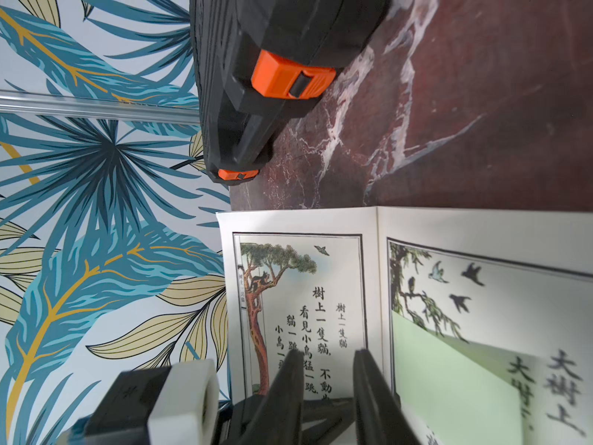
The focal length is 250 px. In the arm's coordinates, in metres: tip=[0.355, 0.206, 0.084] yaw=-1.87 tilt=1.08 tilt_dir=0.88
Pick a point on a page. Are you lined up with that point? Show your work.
Page: at (301, 272)
Spot straight below the gripper: (441, 318)
Offset right in the image: about -0.090 m
Offset up in the image: about 0.003 m
Image right, in the arm's axes = (cos(yaw), sin(yaw)) = (cos(-1.87), sin(-1.87)) = (-0.295, -0.956)
Image up, in the arm's axes = (-sin(yaw), cos(yaw)) = (0.956, -0.295)
Move = offset right * image right + offset up * image up = -0.090 * (-0.295, -0.956) + 0.003 * (0.956, -0.295) = (0.029, 0.085) m
Goal = tip + move = (0.355, 0.206) + (0.029, 0.085) = (0.384, 0.291) m
Distance to move = sqrt(0.029^2 + 0.085^2) = 0.090 m
Lined up (within 0.02 m)? 0.090 >= 0.02, so no
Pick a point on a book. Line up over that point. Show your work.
Book: at (516, 317)
Spot straight below the gripper: (441, 318)
Offset right in the image: about 0.032 m
Offset up in the image: about 0.015 m
Image right, in the arm's axes = (cos(yaw), sin(yaw)) = (cos(-1.87), sin(-1.87)) = (-0.295, -0.956)
Image up, in the arm's axes = (-sin(yaw), cos(yaw)) = (0.956, -0.295)
Move = offset right * image right + offset up * image up = 0.032 * (-0.295, -0.956) + 0.015 * (0.956, -0.295) = (0.005, -0.035) m
Goal = tip + move = (0.355, 0.206) + (0.005, -0.035) = (0.360, 0.171) m
Distance to move = sqrt(0.005^2 + (-0.035)^2) = 0.035 m
Lined up before the move (within 0.02 m)? 0.035 >= 0.02, so no
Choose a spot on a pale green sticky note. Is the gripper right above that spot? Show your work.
Pale green sticky note: at (464, 402)
Spot straight below the gripper: (441, 318)
Offset right in the image: about 0.014 m
Offset up in the image: about -0.032 m
Image right, in the arm's axes = (cos(yaw), sin(yaw)) = (cos(-1.87), sin(-1.87)) = (-0.295, -0.956)
Image up, in the arm's axes = (-sin(yaw), cos(yaw)) = (0.956, -0.295)
Move = offset right * image right + offset up * image up = 0.014 * (-0.295, -0.956) + (-0.032) * (0.956, -0.295) = (-0.035, -0.004) m
Goal = tip + move = (0.355, 0.206) + (-0.035, -0.004) = (0.320, 0.202) m
Distance to move = sqrt((-0.035)^2 + (-0.004)^2) = 0.035 m
Lined up (within 0.02 m)? 0.035 >= 0.02, so no
